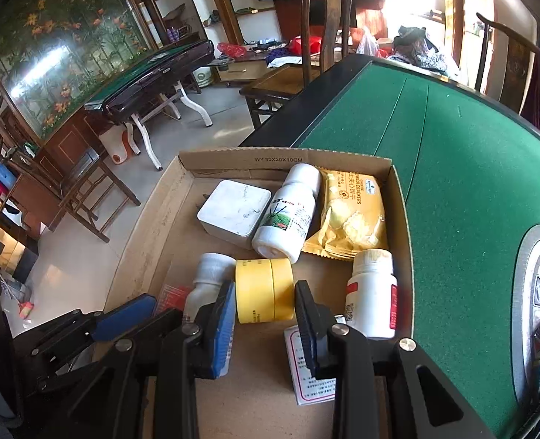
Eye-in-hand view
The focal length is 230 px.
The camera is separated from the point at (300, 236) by 15.0 centimeters.
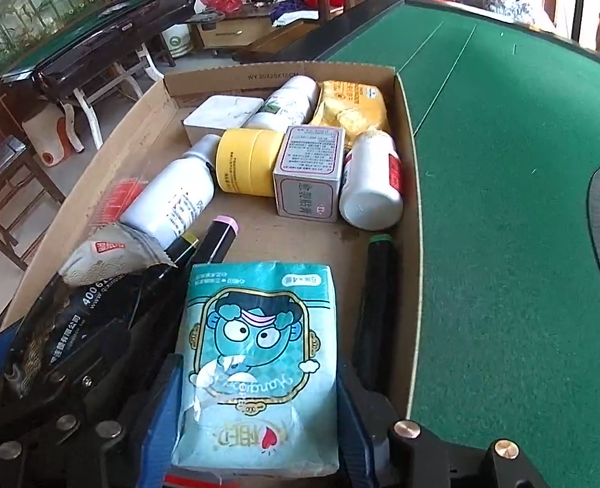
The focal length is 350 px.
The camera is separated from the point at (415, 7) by 47.4 centimeters.
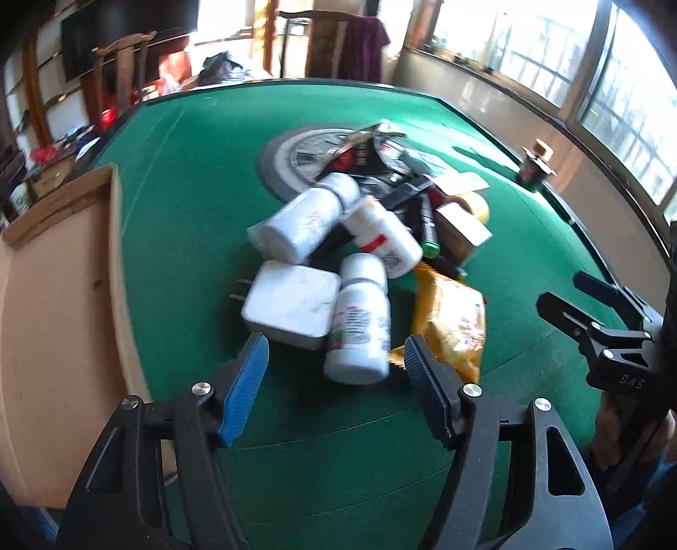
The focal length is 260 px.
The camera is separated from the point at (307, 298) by 15.6 centimeters.
